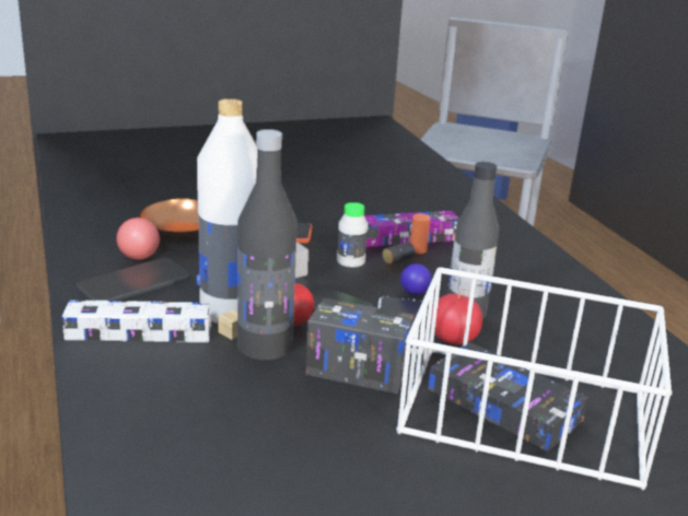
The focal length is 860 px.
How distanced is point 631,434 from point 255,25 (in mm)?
1323

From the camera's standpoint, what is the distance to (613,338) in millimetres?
1099

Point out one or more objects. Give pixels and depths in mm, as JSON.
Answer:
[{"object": "cube", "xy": [229, 324], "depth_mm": 1175}, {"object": "bowl", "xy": [174, 219], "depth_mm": 1519}, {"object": "cylinder", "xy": [420, 233], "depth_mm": 1447}, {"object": "bottle", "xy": [352, 236], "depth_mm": 1382}]

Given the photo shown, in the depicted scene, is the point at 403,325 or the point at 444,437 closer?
the point at 444,437

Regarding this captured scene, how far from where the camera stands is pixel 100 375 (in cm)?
108.4

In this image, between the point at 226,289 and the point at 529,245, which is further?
the point at 529,245

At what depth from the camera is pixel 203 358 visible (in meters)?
1.135

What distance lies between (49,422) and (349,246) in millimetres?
1237

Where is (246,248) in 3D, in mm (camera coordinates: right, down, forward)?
(-123, -12, 1077)

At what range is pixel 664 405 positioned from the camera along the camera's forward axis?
0.906 meters

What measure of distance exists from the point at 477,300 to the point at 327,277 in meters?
0.249

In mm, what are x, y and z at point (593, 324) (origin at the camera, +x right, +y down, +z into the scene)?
(367, 97, 1280)

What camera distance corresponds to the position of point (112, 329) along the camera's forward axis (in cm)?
115.2

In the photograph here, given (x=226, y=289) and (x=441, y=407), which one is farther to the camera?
(x=226, y=289)

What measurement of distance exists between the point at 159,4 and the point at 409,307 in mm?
1020

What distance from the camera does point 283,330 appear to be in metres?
1.133

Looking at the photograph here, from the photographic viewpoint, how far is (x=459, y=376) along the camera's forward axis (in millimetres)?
1068

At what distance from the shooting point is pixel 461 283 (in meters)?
1.246
